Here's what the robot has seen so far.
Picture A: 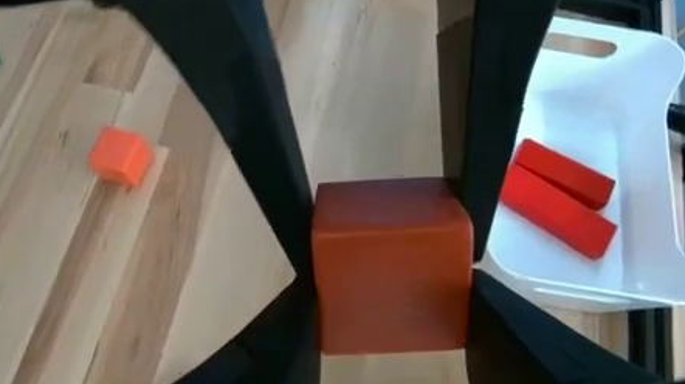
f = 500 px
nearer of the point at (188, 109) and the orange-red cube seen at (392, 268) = orange-red cube seen at (392, 268)
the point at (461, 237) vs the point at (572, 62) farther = point at (572, 62)
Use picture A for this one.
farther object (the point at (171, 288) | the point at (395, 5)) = point at (395, 5)
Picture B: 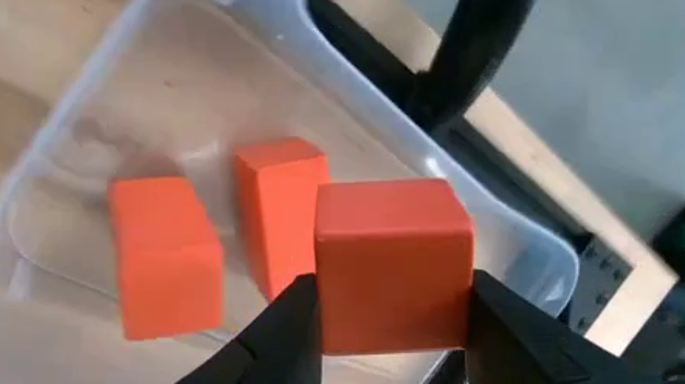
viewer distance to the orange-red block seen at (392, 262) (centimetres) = 9
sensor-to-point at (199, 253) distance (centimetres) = 15
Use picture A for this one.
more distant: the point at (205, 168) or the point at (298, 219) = point at (205, 168)
